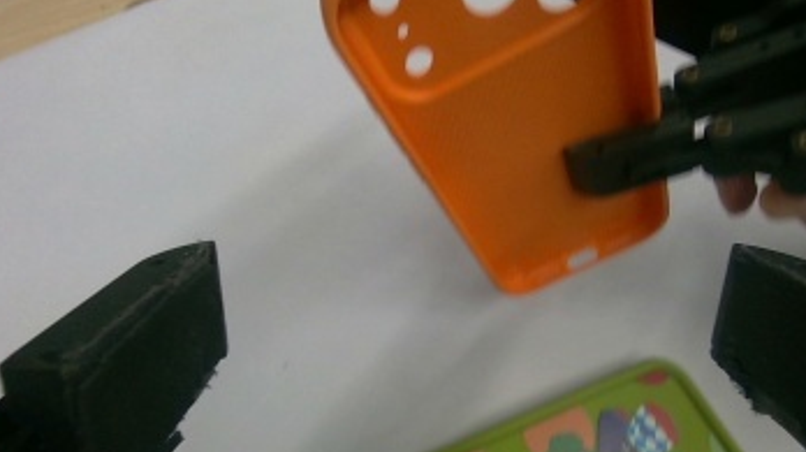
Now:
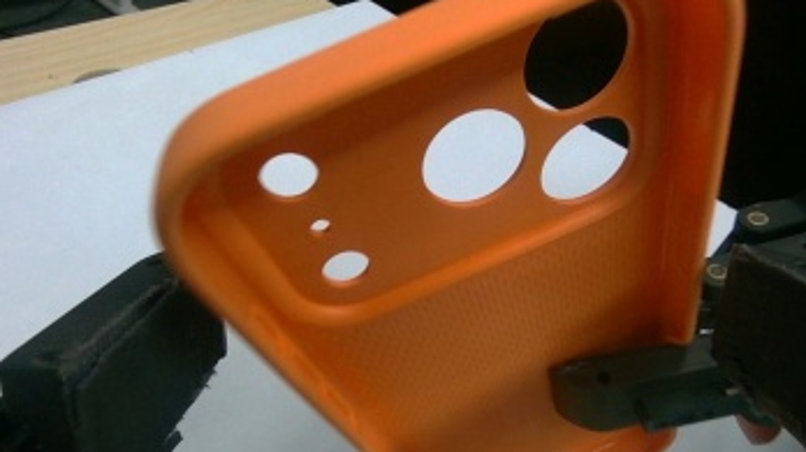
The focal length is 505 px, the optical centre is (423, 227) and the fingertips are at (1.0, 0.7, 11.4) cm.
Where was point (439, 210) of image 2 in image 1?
[473, 20]
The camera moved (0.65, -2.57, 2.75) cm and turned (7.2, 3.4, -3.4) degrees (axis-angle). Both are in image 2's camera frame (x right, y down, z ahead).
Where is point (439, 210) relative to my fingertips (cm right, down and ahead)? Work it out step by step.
Match in image 1: (473, 20)
Lens distortion: small
Without the rotation = (473, 20) rotated by (-7.2, -3.4, 3.4) degrees = (451, 94)
Parallax in y = 94 - 210 = -116 px
Pixels from centre = 94 - 227 = -133 px
Depth = (focal length * move down - pixels from centre * move ahead) / parallax = (505 * (-2.57) - (-133) * 2.75) / (-116) = (-1297.85 - (-365.75)) / (-116) = -932.1 / (-116) = 8.0 cm
Right of the camera = (x - centre x) * depth / focal length = (439 - 423) * 8.0 / 505 = 0.3 cm
Down from the camera = (y - centre y) * depth / focal length = (210 - 227) * 8.0 / 505 = -0.3 cm
Offset = (right, down, depth) - fingertips = (0.3, -0.3, 8.0) - (1.0, 0.7, 11.4) = (-0.7, -1.0, -3.4) cm
Between the fingers? no
